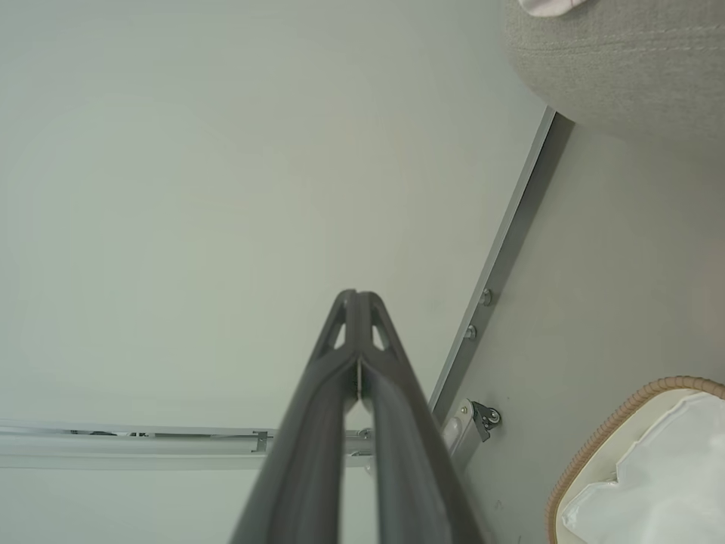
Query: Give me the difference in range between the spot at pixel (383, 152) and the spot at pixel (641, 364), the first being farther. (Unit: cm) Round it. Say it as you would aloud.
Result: eleven centimetres
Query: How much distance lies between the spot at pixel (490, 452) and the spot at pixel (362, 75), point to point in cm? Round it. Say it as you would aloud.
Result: seventy-eight centimetres
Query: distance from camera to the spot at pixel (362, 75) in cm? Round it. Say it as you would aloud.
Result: fifty-five centimetres
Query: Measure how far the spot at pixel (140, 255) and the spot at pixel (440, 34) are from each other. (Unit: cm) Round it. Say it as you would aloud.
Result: sixty centimetres
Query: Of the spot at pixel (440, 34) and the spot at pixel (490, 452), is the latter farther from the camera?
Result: yes
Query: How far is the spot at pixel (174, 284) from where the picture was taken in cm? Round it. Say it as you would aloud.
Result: sixty-six centimetres
